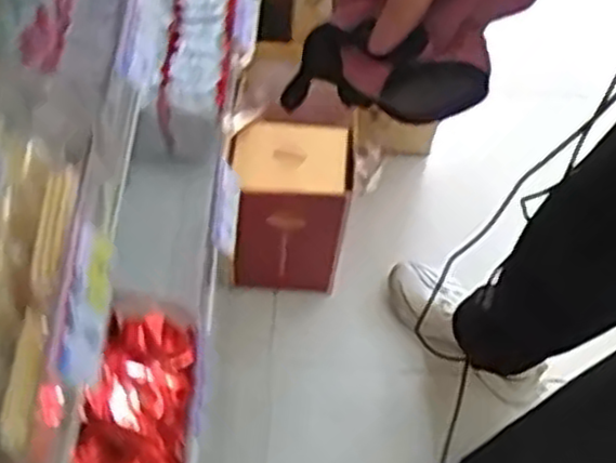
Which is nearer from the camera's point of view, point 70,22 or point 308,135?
point 70,22

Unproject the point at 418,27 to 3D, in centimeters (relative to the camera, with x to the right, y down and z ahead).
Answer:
(5.6, -10.4, 39.5)

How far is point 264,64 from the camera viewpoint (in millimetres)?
1202

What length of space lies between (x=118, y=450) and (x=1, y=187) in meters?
0.253

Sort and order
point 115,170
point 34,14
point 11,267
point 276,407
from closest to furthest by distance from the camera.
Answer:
point 11,267 → point 115,170 → point 34,14 → point 276,407

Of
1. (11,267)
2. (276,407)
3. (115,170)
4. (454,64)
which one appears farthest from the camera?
(276,407)

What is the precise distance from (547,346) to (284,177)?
1.378 ft

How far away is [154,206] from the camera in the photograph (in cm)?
94.2

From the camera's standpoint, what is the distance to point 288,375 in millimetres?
1297

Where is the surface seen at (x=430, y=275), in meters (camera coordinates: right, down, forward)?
(0.200, 0.071, 1.288)

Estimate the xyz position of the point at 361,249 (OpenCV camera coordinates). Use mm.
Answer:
(92, 30, 1361)

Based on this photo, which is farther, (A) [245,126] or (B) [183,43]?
(A) [245,126]

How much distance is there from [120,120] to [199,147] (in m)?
0.316

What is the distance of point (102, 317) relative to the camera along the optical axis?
50.6 cm

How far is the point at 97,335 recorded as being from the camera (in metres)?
0.502

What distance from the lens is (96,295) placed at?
1.649 ft

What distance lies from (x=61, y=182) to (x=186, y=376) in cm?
27.1

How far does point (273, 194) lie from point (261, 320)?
31.7 cm

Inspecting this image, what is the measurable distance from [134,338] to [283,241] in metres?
0.450

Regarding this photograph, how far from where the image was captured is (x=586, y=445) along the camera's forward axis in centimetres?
68.9

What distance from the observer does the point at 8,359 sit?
47.0 cm

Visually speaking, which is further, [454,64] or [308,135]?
[308,135]

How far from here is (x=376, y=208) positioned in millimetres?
1374
